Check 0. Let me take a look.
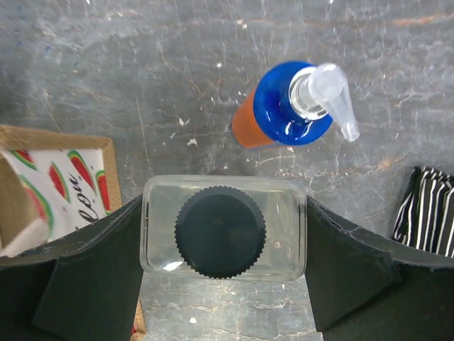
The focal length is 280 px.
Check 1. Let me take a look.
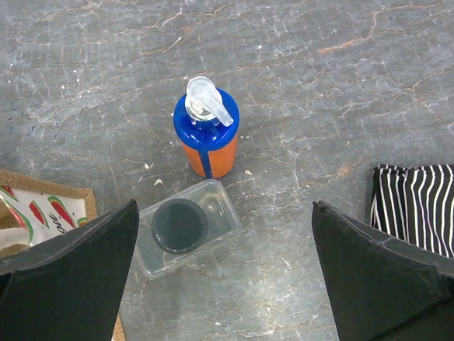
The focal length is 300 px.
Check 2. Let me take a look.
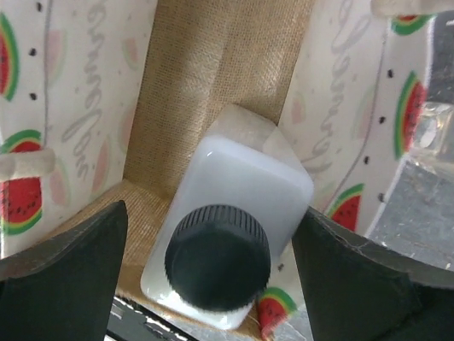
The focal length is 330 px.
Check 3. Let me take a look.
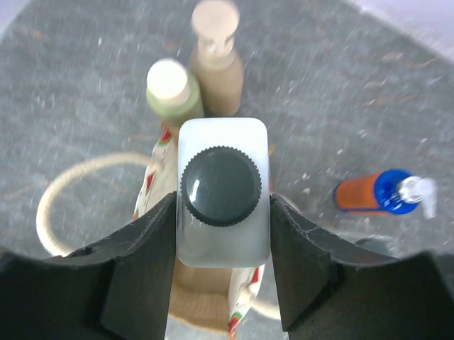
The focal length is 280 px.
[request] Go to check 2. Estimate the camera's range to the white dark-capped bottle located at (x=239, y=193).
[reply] 119 mm
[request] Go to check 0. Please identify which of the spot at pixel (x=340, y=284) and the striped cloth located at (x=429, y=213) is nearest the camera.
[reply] the spot at pixel (x=340, y=284)
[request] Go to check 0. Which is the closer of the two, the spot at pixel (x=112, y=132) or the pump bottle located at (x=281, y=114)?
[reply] the pump bottle located at (x=281, y=114)
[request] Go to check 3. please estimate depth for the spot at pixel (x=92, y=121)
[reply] 474 mm
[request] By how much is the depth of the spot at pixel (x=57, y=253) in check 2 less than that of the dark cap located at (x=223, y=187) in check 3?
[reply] 38 mm
